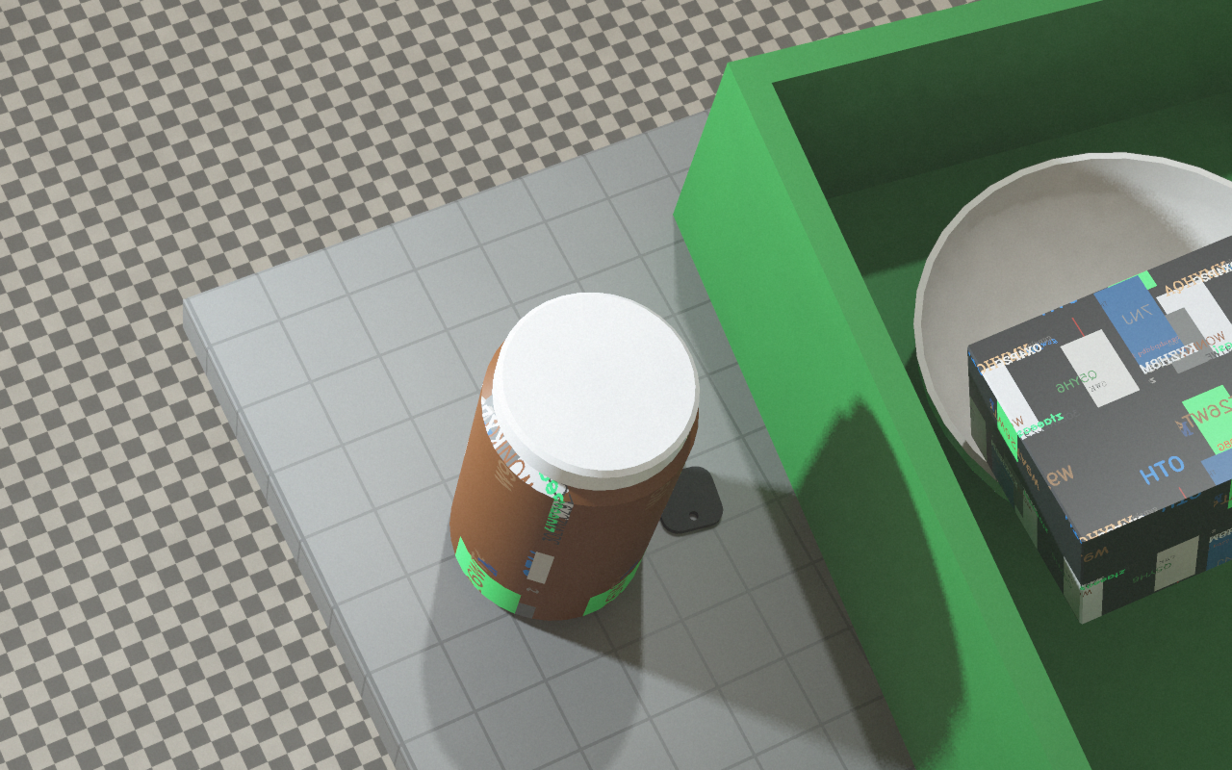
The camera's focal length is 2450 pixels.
Is it the jar at (573,454) or the spot at pixel (1059,136) that's closer to the camera? Answer in a sentence. When the jar at (573,454) and the spot at pixel (1059,136) are compared by distance to the camera, the closer is the jar at (573,454).
Pick the nearer of the spot at pixel (7,113) and the spot at pixel (1065,2). Answer in a sentence. From the camera's viewpoint, the closer of the spot at pixel (7,113) and the spot at pixel (1065,2) is the spot at pixel (1065,2).
Estimate the distance between the camera and the spot at pixel (970,750). I need it in cm. Answer in a sentence. Along the camera's viewing axis, the spot at pixel (970,750) is 91.6 centimetres out.
Need depth of the spot at pixel (823,115) from the camera. I need it in cm. Answer in a sentence. The spot at pixel (823,115) sits 100.2 centimetres from the camera.
